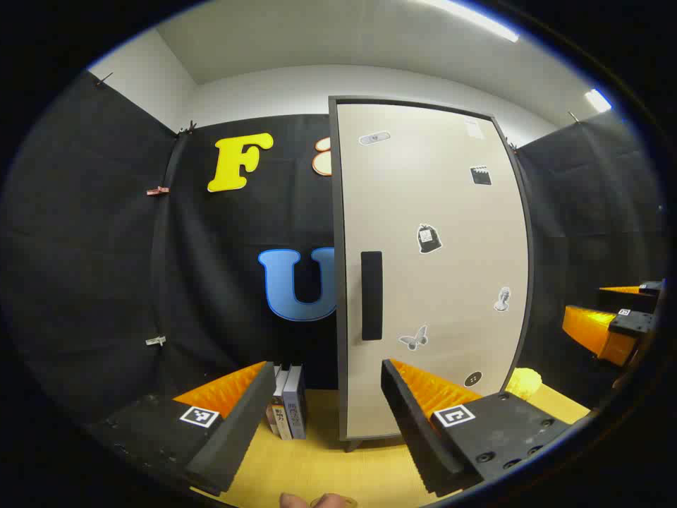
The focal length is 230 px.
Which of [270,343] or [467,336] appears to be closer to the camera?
[467,336]

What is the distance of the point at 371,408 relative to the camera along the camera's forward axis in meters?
0.326

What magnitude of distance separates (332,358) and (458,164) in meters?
0.804

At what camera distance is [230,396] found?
88 mm

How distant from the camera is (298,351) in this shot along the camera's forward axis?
0.766m

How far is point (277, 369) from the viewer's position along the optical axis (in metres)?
0.546

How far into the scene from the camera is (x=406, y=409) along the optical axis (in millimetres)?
82

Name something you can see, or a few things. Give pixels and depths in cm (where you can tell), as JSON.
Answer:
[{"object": "tall beige cabinet", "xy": [427, 267], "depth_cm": 33.7}, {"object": "light wooden table", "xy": [314, 465]}]

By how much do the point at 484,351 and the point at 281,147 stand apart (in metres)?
1.018

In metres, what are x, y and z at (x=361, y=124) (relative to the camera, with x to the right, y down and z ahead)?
(0.046, -0.273, 0.355)

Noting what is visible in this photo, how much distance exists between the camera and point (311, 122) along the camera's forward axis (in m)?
0.859

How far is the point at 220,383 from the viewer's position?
0.099m

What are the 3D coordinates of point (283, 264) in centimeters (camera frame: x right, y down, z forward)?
(-19.4, 4.1, 78.3)

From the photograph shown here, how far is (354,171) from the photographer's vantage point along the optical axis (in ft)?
1.144

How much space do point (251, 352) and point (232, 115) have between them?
1238 mm

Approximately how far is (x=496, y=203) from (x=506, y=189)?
5.2 cm

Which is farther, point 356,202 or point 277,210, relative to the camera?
point 277,210
